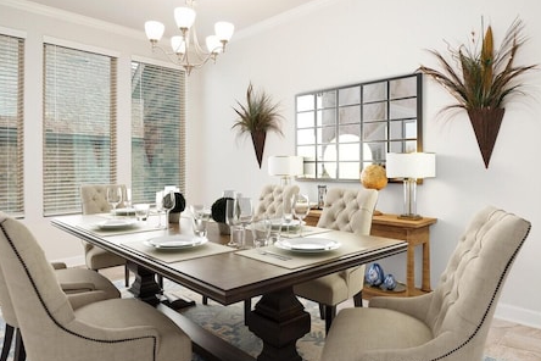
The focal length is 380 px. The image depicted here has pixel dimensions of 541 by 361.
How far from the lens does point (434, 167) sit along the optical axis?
3198mm

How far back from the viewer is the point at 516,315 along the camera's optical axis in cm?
293

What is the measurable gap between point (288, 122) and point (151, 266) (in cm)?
312

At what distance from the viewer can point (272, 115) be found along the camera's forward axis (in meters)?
4.61

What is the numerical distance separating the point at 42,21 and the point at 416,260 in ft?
15.2

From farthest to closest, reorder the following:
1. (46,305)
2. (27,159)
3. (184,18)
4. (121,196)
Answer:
(27,159) → (121,196) → (184,18) → (46,305)

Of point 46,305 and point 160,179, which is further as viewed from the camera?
point 160,179

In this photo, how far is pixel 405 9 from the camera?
3.42m

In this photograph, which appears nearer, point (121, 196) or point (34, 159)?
point (121, 196)

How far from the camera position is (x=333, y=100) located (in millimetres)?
3937

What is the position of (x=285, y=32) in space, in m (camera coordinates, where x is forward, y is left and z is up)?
(4.45, -0.18, 1.77)

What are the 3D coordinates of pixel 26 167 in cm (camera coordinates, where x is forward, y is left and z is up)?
(402, 266, 14)

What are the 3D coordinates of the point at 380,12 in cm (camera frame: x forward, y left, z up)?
(358, -105, 161)

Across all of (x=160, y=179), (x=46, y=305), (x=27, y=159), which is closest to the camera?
(x=46, y=305)

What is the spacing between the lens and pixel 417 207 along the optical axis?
3.42 meters

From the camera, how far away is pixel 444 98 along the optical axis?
3205mm

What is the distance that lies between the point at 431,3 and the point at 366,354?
3.10 metres

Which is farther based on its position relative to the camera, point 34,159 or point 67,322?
point 34,159

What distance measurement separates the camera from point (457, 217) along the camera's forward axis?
125 inches

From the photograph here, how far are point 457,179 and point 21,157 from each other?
14.2ft

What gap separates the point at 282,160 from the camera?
4011mm

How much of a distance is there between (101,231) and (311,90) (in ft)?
8.97

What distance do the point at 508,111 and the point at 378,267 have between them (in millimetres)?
1614
